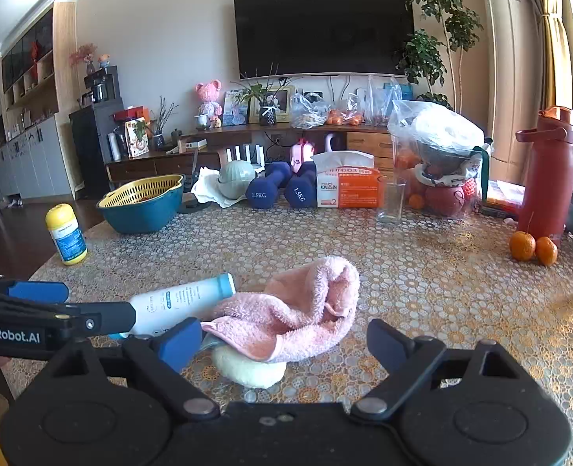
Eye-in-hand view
Q1. Along the viewing direction, how far away is the bottle at 182,304? A rough figure will do.
A1. 0.28 m

Q2. Depth of the pink towel from the viewer? A rough figure will do.
A2. 0.27 m

Q3. the camera and the spot at 393,65 less than 0.8 m apart? Yes or no?
A3. no

